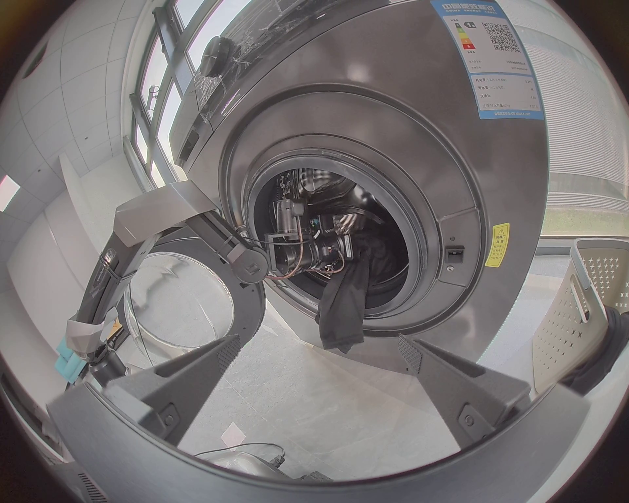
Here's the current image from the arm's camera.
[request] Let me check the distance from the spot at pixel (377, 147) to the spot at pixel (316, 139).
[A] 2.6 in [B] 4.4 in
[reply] A
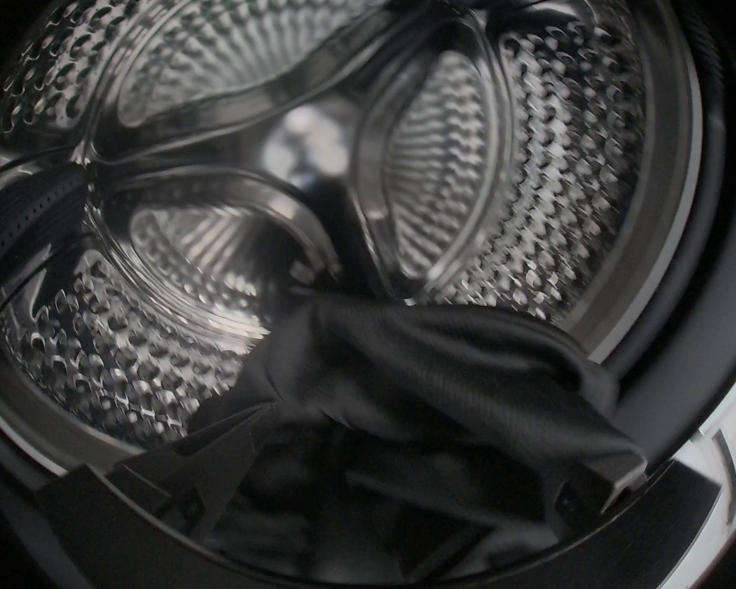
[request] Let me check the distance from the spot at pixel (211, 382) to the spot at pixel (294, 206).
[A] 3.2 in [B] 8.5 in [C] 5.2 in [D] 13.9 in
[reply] B
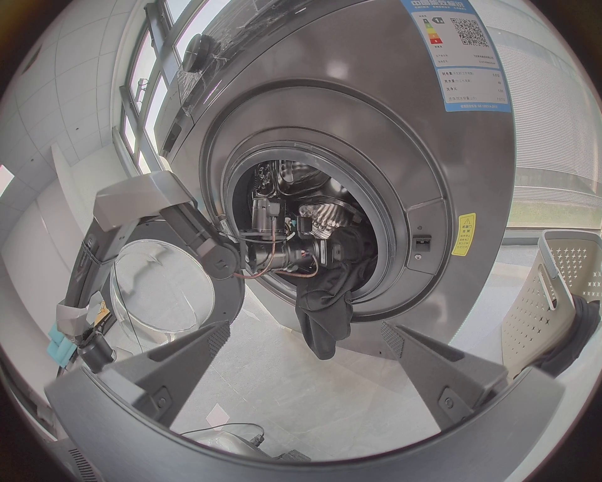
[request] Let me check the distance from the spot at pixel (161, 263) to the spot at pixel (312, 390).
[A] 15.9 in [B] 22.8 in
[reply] B
